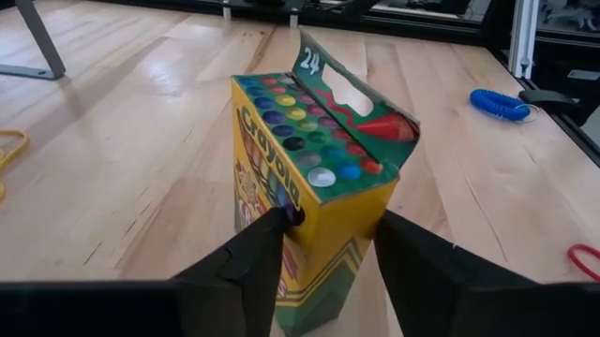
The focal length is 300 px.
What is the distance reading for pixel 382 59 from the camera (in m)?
0.40

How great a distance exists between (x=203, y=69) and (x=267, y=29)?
6.52 inches

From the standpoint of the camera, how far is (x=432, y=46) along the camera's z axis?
17.98 inches

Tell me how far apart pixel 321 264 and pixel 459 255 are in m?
0.04

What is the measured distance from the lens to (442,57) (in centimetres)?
42.7

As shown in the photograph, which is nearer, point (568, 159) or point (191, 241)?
point (191, 241)

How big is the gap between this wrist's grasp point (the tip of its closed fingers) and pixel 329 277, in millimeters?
20

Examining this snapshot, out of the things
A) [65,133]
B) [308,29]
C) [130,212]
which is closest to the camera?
[130,212]

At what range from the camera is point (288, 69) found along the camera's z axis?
1.172 ft

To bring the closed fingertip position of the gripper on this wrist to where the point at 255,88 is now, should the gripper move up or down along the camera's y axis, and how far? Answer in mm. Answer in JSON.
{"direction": "up", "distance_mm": 50}

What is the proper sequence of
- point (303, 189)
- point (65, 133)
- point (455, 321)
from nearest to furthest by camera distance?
point (455, 321) → point (303, 189) → point (65, 133)

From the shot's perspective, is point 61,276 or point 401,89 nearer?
point 61,276

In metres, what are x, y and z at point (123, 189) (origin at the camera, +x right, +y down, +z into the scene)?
(-0.119, 0.012, 0.200)

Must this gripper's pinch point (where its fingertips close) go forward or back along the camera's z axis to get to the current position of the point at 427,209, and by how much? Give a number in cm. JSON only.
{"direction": "forward", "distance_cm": 9.8}

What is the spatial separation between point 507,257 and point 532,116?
21.3 cm

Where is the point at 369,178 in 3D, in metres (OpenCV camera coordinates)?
(0.019, 0.002, 0.086)

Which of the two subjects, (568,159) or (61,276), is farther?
(568,159)

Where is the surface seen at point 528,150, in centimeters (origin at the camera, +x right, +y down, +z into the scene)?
(20.3, -1.9, 27.1)

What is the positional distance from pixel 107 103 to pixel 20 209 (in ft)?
0.42

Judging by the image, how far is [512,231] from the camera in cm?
19.8

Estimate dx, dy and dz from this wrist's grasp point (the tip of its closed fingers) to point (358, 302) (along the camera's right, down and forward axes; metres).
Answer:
(0.019, 0.048, 0.045)

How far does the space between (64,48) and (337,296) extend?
1.401ft

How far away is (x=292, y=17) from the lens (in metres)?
0.47

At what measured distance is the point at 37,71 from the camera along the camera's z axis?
30.6 centimetres

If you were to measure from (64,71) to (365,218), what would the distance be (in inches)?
14.04

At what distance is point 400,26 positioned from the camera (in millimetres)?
473

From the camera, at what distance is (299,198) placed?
8.8cm
